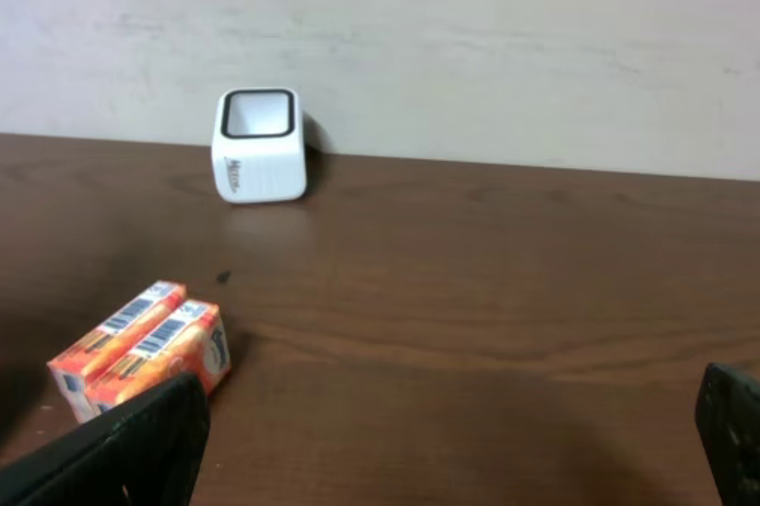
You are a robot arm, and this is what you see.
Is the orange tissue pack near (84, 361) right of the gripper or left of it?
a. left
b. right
a
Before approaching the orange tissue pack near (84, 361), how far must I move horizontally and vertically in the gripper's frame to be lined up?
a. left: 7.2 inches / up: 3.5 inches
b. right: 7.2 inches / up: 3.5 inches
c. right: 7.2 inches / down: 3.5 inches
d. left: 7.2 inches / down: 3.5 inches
d
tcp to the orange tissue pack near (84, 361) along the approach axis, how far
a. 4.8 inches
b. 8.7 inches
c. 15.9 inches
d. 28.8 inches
a
